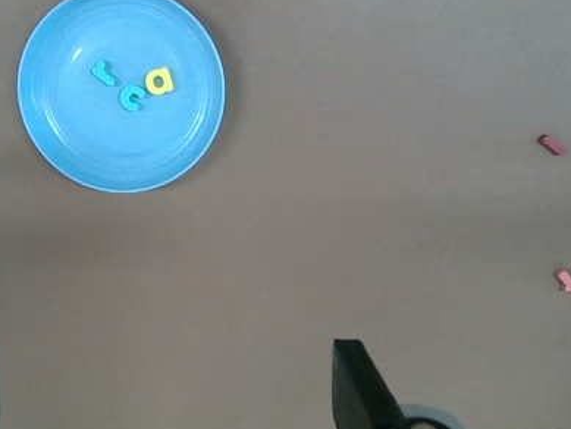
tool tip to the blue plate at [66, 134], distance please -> roughly 424 millimeters
